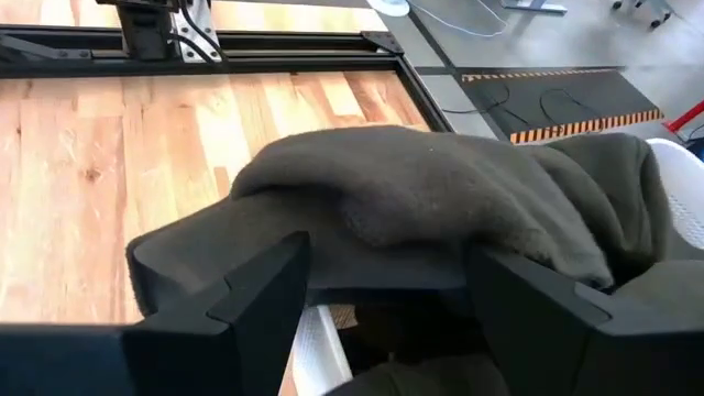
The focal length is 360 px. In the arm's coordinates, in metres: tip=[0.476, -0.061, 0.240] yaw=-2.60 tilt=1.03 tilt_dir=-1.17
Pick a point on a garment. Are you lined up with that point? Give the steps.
Garment: at (394, 191)
Where the gripper would land if lowered vertically: (383, 259)
Gap right in the picture ≈ -0.002 m
Gap up in the picture ≈ 0.010 m
Picture right, in the arm's axes = (cos(yaw), sin(yaw)) = (cos(-2.60), sin(-2.60)) = (-0.857, -0.516)
Picture up, in the arm's axes = (-sin(yaw), cos(yaw)) = (0.516, -0.857)
Move = gap right × picture right + gap up × picture up = -0.002 × (-0.857, -0.516) + 0.010 × (0.516, -0.857) = (0.007, -0.008) m
New position = tip + move = (0.476, -0.061) + (0.007, -0.008) = (0.483, -0.069) m
Length of the move = √(0.007² + (-0.008)²) = 0.011 m
Lined up (within 0.02 m)? 0.011 < 0.02, so yes
